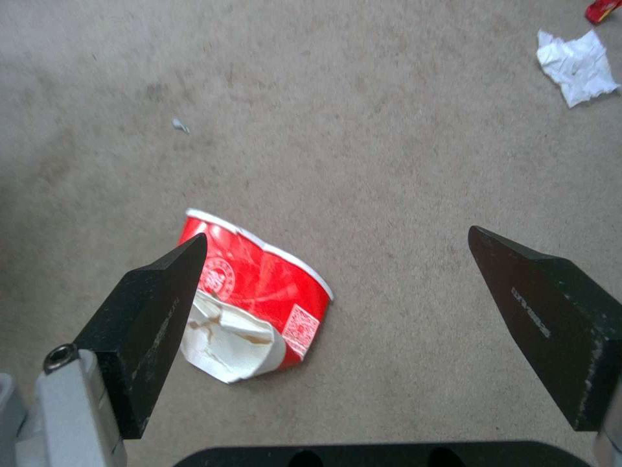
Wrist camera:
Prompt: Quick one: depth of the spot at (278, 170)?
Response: Approximately 35.6 cm

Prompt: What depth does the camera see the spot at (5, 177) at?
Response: Approximately 31.6 cm

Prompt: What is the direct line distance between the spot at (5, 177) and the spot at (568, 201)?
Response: Approximately 63.5 cm

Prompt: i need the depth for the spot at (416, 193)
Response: Approximately 36.7 cm

